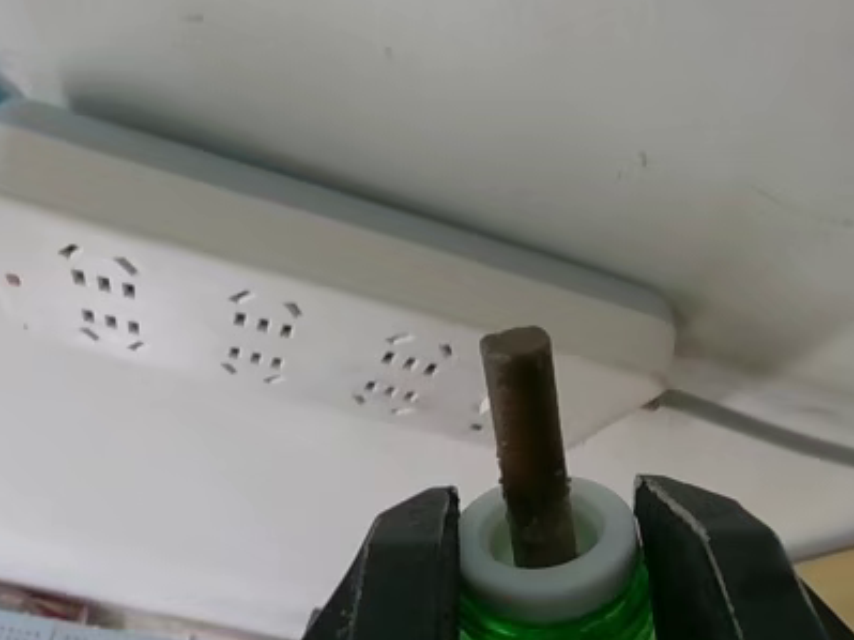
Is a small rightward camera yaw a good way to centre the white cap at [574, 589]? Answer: Yes
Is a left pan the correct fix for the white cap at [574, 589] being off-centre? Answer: No
